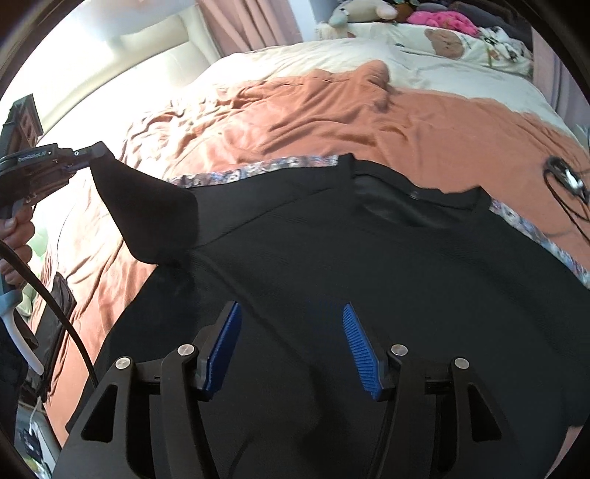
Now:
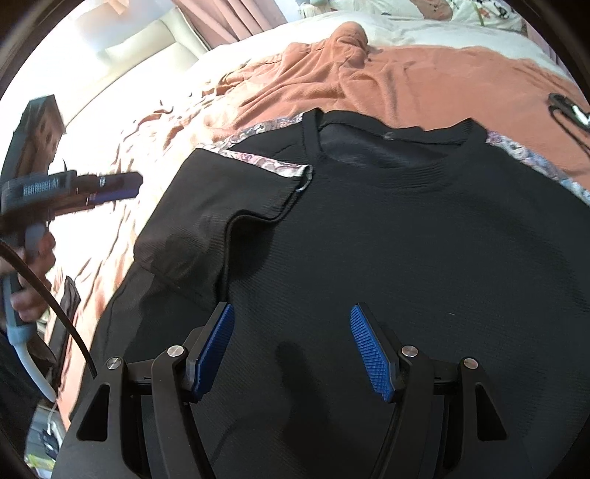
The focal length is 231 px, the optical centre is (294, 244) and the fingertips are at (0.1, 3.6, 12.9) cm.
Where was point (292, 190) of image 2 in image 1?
[321, 229]
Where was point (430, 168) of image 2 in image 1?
[445, 230]
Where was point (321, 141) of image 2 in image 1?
[355, 190]
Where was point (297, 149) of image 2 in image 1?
[333, 193]
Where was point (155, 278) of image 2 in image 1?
[169, 288]
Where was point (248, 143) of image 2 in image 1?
[281, 175]
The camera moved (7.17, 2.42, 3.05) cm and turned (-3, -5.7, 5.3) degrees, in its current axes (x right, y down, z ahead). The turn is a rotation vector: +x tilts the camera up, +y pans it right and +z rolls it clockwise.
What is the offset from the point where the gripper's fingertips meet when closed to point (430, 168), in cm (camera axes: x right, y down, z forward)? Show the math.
In image 1: (445, 230)
Lens distortion: too large to triangulate
Estimated depth ≈ 18.1 cm
Right of the camera ≈ 12.7 cm
Down from the camera ≈ -7.1 cm
From the fingertips = (right, down, depth) - fingertips = (12.7, -7.1, 18.1) - (0.1, 3.6, 12.9) = (12.6, -10.7, 5.2) cm
Between the fingers? no
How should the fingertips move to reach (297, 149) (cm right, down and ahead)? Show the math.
In image 1: (333, 193)
Lens distortion: small
Without the rotation = (333, 193) rotated by (3, 5.7, -5.3) degrees = (352, 174)
Disparity in x = 352 - 297 = 55 px
Pixels from centre = 352 - 294 = 58 px
Depth = (focal length × move right - pixels from centre × move ahead) / disparity = (231 × 7.17 - 58 × 3.05) / 55 = (1656.27 - 176.9) / 55 = 1479.37 / 55 = 26.9 cm
Right of the camera ≈ 0.3 cm
Down from the camera ≈ -11.8 cm
From the fingertips = (right, down, depth) - fingertips = (0.3, -11.8, 26.9) - (0.1, 3.6, 12.9) = (0.2, -15.4, 14.0) cm
Between the fingers? no
